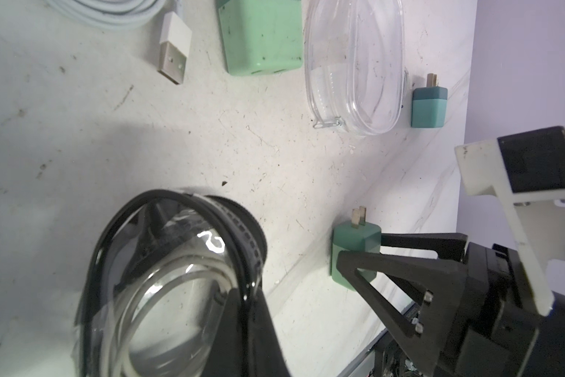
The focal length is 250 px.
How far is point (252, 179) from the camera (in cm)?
15.7
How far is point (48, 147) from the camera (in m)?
0.093
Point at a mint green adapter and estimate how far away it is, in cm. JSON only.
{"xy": [259, 10], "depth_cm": 11.7}
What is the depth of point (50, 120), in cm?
9.3
